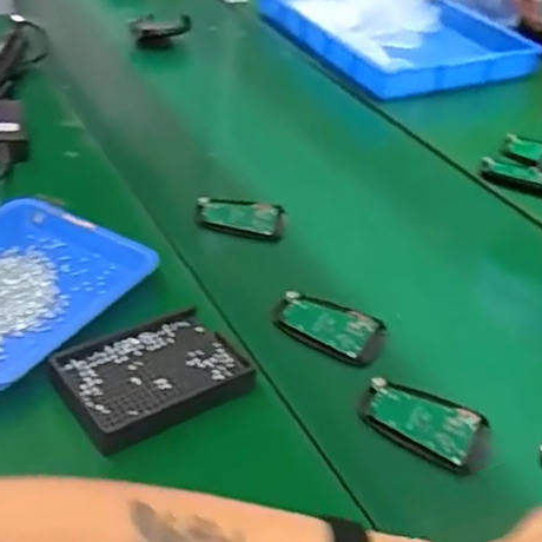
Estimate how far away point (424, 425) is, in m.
0.565
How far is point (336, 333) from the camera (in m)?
0.649
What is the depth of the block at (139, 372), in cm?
57.0
